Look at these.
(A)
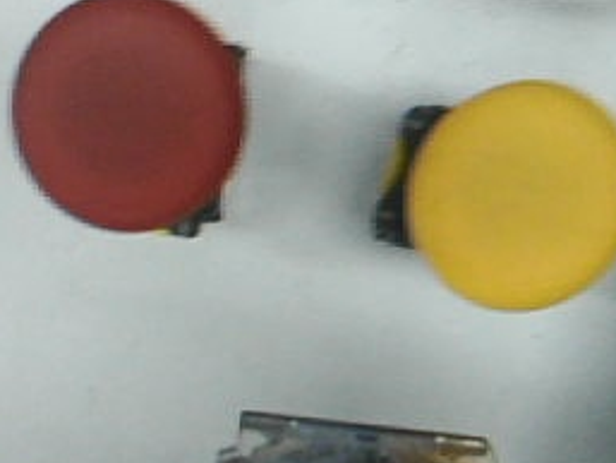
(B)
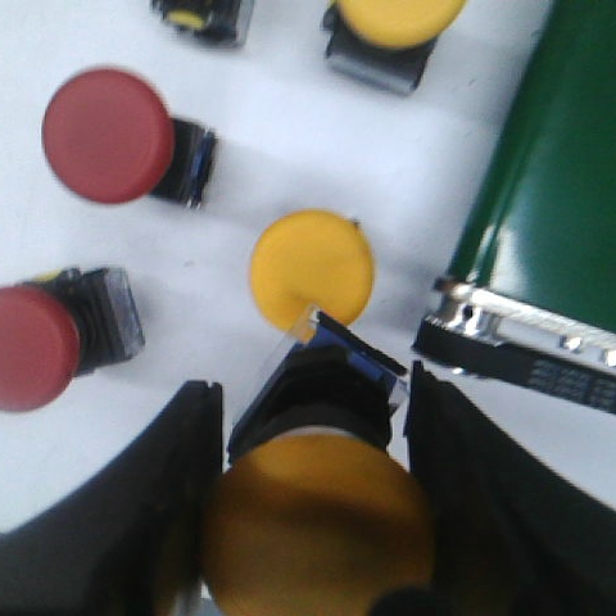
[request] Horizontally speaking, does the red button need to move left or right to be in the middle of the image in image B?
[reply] right
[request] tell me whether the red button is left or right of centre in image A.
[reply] left
